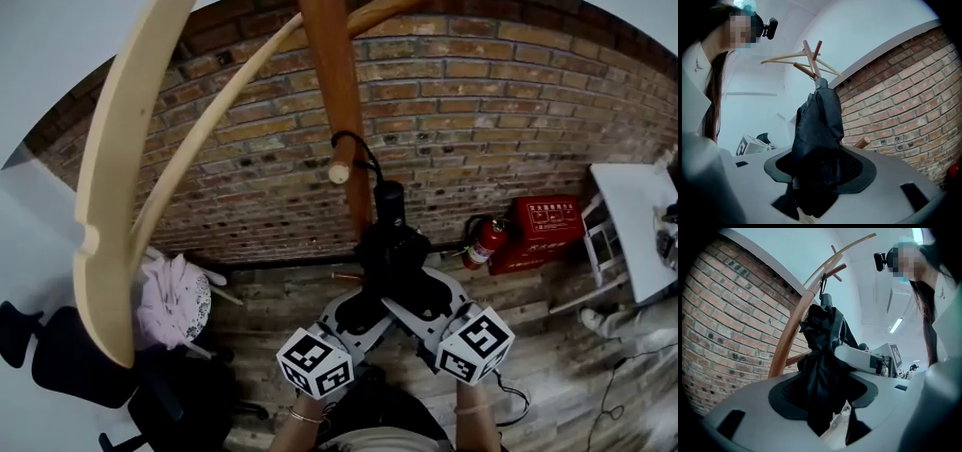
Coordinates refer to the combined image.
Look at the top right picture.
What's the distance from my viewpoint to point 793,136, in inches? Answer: Relative to the camera, point 793,136 sits at a depth of 47.2 in.
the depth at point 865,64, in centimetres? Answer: Point 865,64 is at a depth of 33.2 cm.
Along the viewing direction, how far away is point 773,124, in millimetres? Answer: From where the picture was taken, point 773,124 is about 1103 mm away.
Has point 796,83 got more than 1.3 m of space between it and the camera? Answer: No
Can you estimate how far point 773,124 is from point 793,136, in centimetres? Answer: The straight-line distance between point 793,136 and point 773,124 is 44.9 cm.
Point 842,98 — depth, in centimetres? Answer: Seen from the camera, point 842,98 lies at a depth of 55.0 cm.
